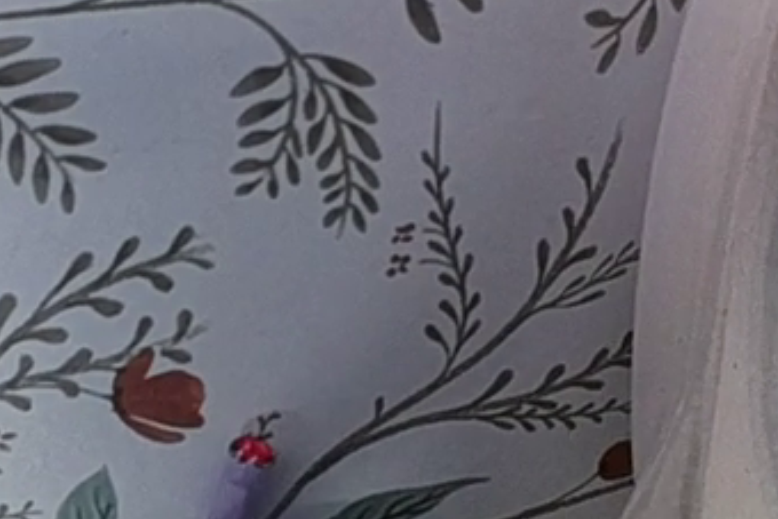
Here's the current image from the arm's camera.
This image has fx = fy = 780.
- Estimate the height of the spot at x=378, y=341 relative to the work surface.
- 0.0 cm
